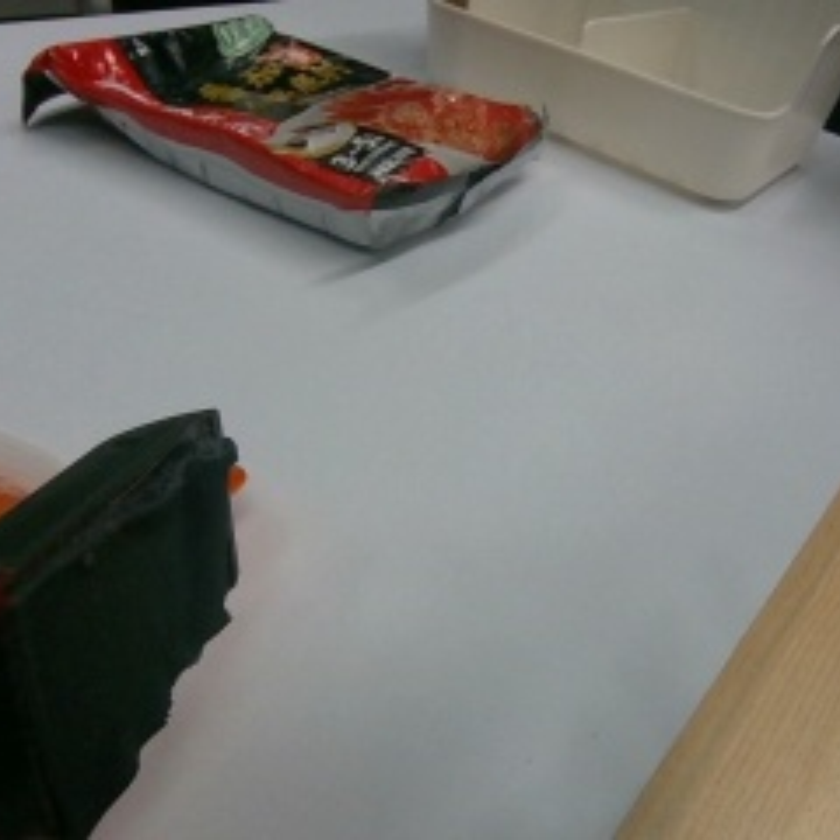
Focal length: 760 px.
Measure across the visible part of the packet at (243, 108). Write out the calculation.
True size ≈ 19.6 cm
Endpoints: (59, 46), (487, 190)
Size in pixels = sqrt((487 - 59)^2 + (190 - 46)^2) = 452 px
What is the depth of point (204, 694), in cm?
15.8
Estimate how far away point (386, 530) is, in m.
0.200
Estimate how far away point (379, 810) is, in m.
0.147
